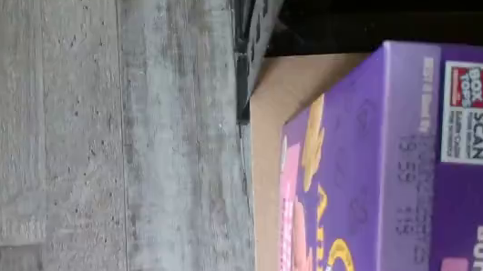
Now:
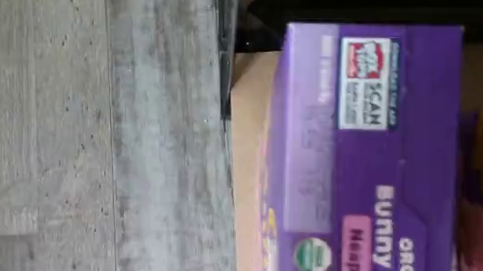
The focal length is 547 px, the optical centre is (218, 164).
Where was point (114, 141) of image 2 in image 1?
[125, 147]
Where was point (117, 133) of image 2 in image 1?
[128, 138]
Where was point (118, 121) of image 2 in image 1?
[129, 126]
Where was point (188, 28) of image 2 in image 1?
[202, 28]
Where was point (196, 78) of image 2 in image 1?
[210, 81]
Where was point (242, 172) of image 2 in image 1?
[263, 183]
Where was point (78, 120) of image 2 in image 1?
[88, 125]
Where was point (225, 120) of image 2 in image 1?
[241, 125]
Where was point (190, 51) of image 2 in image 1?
[204, 53]
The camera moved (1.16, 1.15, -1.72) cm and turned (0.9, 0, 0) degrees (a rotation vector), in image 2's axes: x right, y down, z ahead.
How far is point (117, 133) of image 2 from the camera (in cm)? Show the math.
In image 1: (128, 138)
Lens distortion: small
Without the rotation = (128, 138) rotated by (-0.9, 0, 0) degrees = (128, 147)
Parallax in y = 147 - 133 = 14 px
Pixels from centre = 147 - 164 = -17 px
Depth = (focal length * move down - pixels from centre * move ahead) / parallax = (547 * 1.15 - (-17) * (-1.72)) / 14 = (629.05 - 29.24) / 14 = 599.81 / 14 = 42.8 cm
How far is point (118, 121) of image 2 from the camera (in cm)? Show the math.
In image 1: (129, 126)
Lens distortion: small
Without the rotation = (129, 126) rotated by (-0.9, 0, 0) degrees = (129, 135)
Parallax in y = 135 - 121 = 14 px
Pixels from centre = 135 - 164 = -29 px
Depth = (focal length * move down - pixels from centre * move ahead) / parallax = (547 * 1.15 - (-29) * (-1.72)) / 14 = (629.05 - 49.88) / 14 = 579.17 / 14 = 41.4 cm
